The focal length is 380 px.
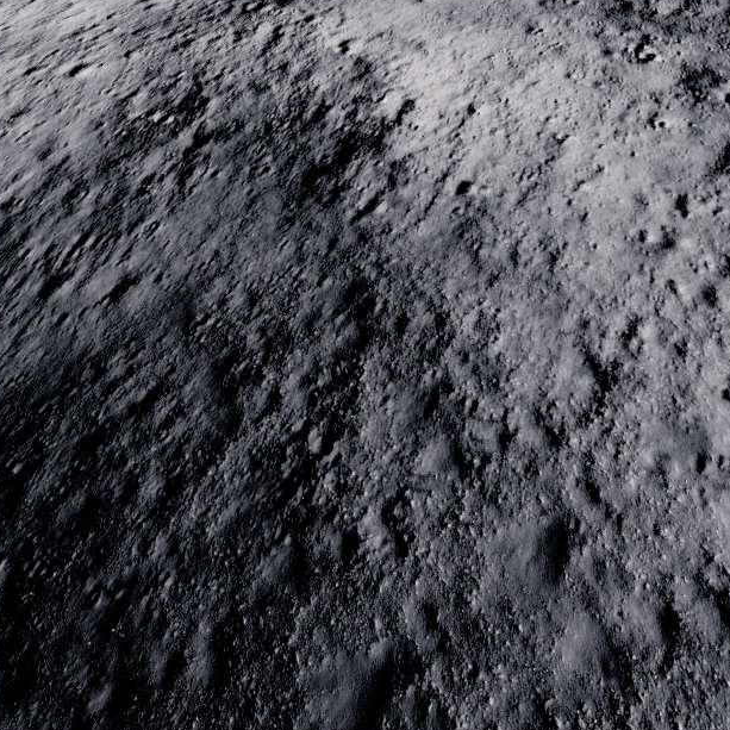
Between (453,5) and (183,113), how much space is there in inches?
699

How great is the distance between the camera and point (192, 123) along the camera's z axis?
1778 cm

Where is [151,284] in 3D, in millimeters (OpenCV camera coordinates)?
(-7254, -2759, 13017)

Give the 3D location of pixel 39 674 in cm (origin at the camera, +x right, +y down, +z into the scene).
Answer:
(-684, 652, 805)

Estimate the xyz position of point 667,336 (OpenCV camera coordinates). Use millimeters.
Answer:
(7687, -727, 9642)

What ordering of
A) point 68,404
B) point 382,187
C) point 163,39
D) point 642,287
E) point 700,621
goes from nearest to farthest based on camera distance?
point 700,621 → point 642,287 → point 68,404 → point 382,187 → point 163,39

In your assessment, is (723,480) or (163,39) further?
(163,39)

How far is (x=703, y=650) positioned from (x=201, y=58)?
30.3 meters

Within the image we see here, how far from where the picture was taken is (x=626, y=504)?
770 cm

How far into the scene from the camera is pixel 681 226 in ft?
38.5

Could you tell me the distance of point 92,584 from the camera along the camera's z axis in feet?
28.6

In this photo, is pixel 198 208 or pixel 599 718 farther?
pixel 198 208

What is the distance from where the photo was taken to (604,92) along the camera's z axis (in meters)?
16.5

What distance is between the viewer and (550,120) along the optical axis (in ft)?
51.0

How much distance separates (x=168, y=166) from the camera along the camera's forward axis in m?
16.3

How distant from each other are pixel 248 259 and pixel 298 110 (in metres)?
9.30

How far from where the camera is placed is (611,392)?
29.5 ft

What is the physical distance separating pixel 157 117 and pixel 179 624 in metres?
21.1

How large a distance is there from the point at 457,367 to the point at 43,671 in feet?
37.2

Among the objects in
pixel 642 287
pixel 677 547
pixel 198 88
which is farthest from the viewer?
pixel 198 88

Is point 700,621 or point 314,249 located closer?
point 700,621

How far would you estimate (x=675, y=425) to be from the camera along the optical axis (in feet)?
27.6

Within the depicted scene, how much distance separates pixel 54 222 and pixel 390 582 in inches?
719
